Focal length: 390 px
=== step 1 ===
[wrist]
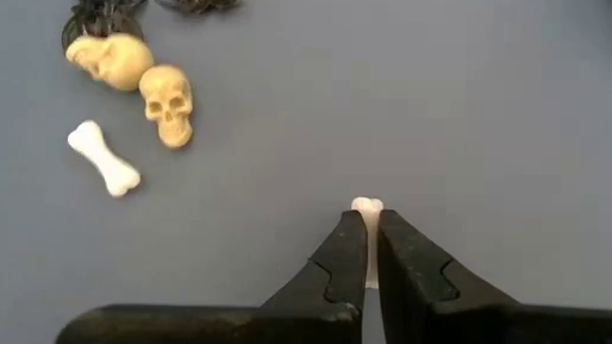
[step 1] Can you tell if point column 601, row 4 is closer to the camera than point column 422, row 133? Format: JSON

{"answer": false}

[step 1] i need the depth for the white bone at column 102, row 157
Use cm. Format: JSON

{"answer_cm": 11.3}

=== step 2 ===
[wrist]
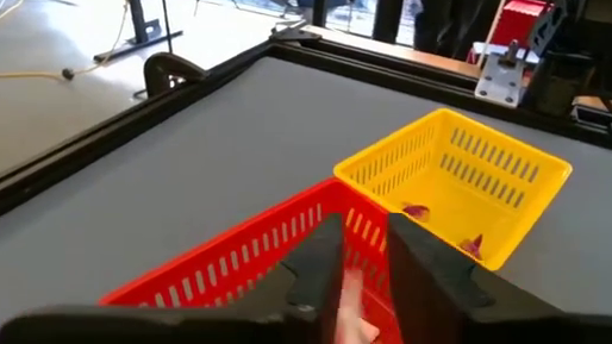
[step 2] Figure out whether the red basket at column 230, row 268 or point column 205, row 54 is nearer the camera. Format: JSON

{"answer": "red basket at column 230, row 268"}

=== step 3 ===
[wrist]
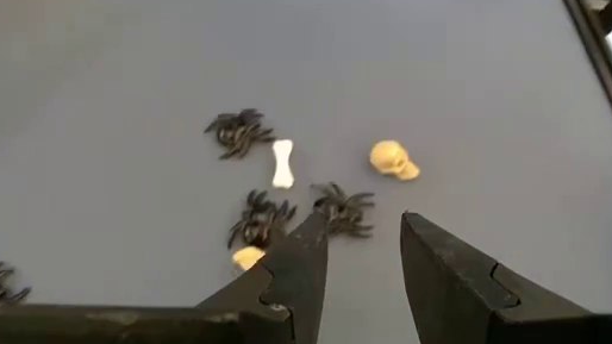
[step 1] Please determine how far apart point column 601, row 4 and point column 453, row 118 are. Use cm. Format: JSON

{"answer_cm": 9.6}

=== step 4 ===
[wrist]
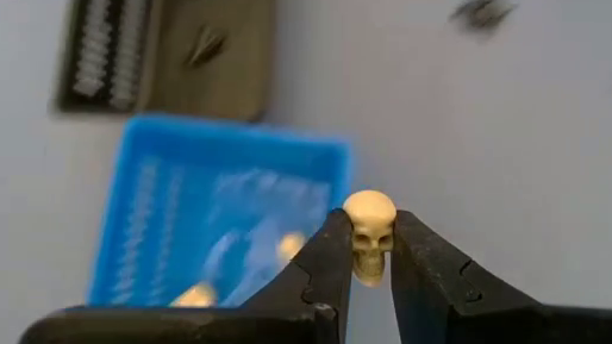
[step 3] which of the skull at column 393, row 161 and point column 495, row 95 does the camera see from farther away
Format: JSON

{"answer": "point column 495, row 95"}

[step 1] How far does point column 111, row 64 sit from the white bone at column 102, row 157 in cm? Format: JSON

{"answer_cm": 2.8}

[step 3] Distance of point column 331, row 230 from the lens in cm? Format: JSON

{"answer_cm": 17.1}

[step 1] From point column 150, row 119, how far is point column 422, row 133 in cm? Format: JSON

{"answer_cm": 8.7}

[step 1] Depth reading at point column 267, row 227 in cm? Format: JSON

{"answer_cm": 11.5}

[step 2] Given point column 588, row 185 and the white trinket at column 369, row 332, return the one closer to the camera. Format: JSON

{"answer": "white trinket at column 369, row 332"}

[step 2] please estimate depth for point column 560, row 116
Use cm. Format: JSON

{"answer_cm": 42.5}

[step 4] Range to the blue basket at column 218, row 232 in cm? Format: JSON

{"answer_cm": 23.5}

